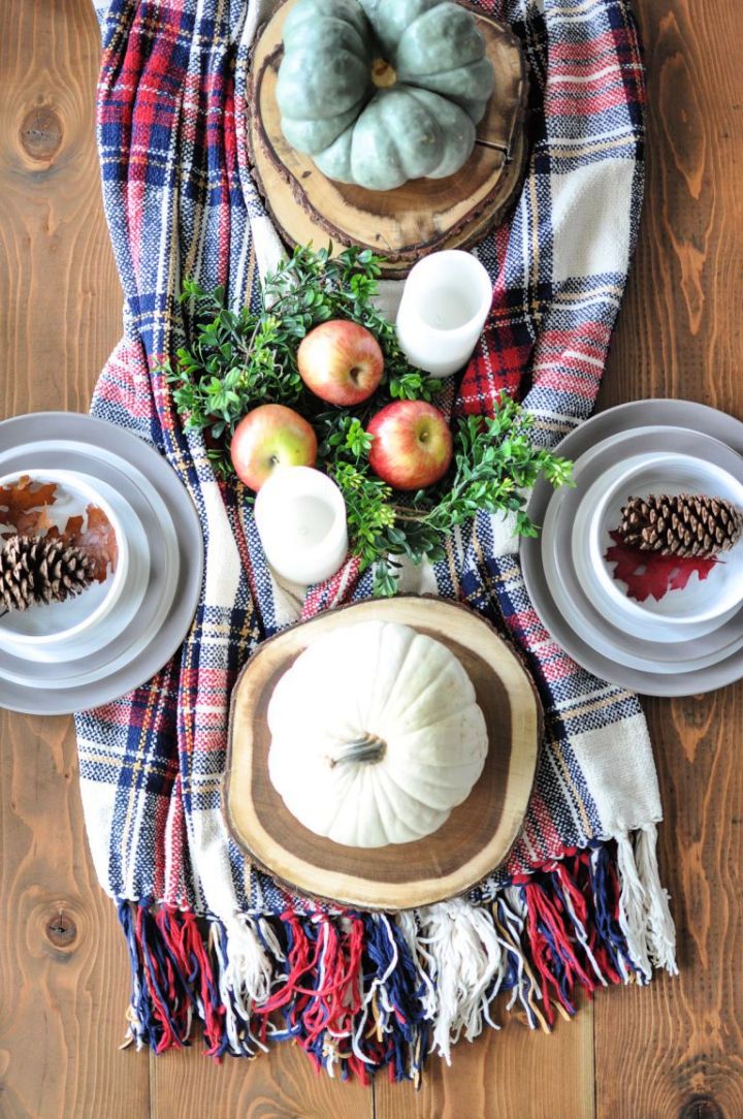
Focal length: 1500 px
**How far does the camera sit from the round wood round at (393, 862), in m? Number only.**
1.29

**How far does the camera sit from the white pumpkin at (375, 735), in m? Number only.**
1.22

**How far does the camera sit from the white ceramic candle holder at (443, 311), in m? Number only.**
1.34

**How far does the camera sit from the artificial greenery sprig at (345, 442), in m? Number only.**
1.30

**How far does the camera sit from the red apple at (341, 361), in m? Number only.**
1.28

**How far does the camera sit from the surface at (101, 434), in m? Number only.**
1.35

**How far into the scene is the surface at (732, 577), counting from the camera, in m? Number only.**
1.31

